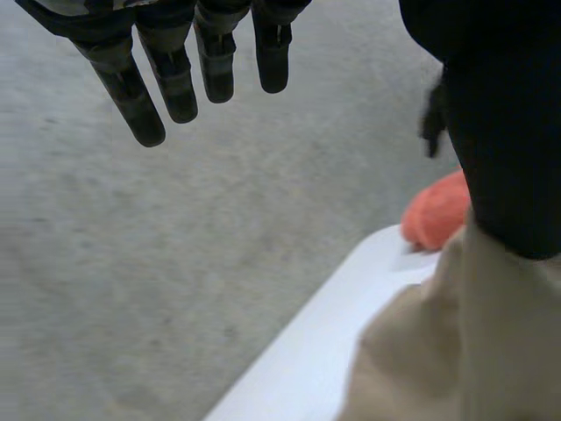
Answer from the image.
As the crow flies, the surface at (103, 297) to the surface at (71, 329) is 6.3 cm.
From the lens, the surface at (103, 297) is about 56.0 cm away.
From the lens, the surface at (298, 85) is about 96.8 cm away.
